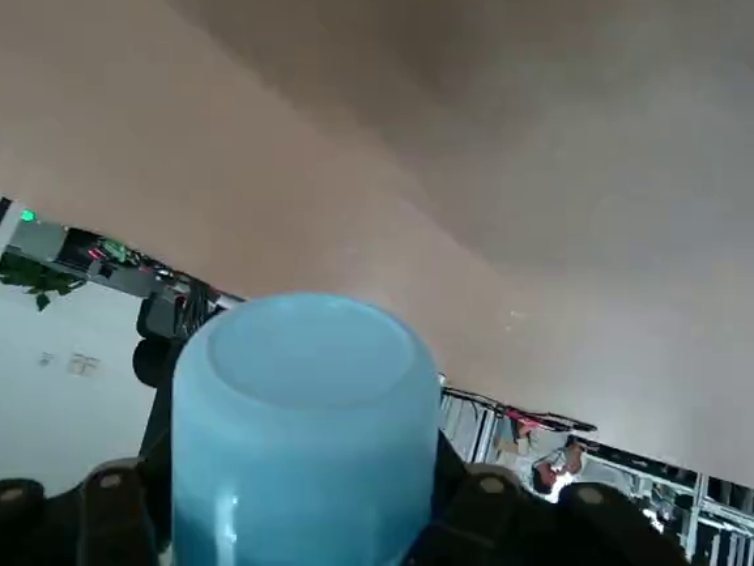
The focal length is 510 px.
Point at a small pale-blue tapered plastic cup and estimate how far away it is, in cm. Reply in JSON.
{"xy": [307, 392], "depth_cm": 9.6}
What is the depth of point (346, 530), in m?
0.093
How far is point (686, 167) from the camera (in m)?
0.111
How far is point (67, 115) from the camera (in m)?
0.220
